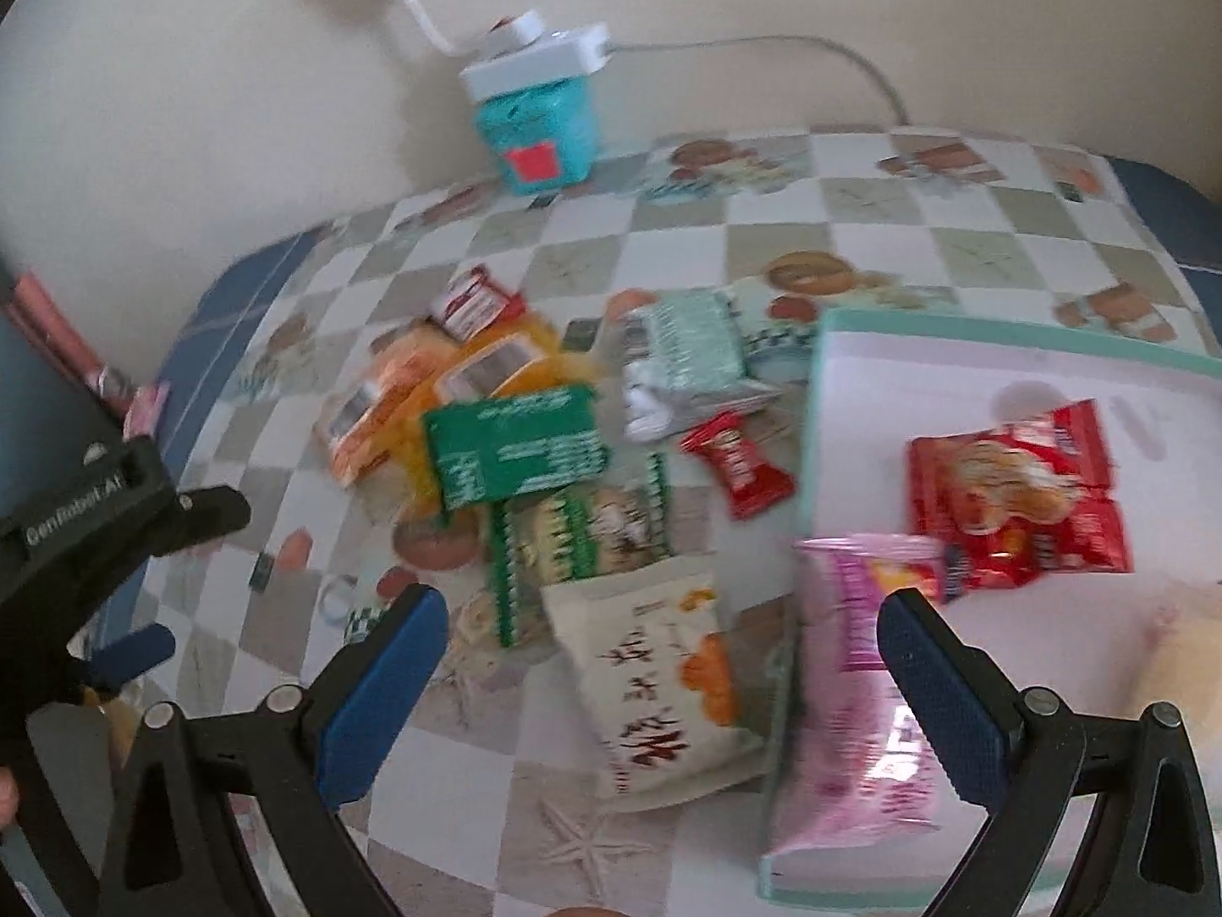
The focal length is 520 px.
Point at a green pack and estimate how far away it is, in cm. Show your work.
Location: (520, 444)
Endpoints: (433, 462), (595, 426)
Size in the image = √((595 - 433)² + (462 - 426)²) = 166 px
Actual size ≈ 6.9 cm
Depth = focal length · actual size / size in the image = 520 · 6.9 / 166 = 21.6 cm
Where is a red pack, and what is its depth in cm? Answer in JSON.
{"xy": [1022, 498], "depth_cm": 14.5}
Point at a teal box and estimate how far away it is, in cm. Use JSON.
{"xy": [538, 131], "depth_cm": 33.9}
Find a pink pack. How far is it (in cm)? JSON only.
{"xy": [862, 762], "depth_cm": 11.2}
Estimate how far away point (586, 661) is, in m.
0.166
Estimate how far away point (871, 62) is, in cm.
32.0
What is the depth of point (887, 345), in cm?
22.3
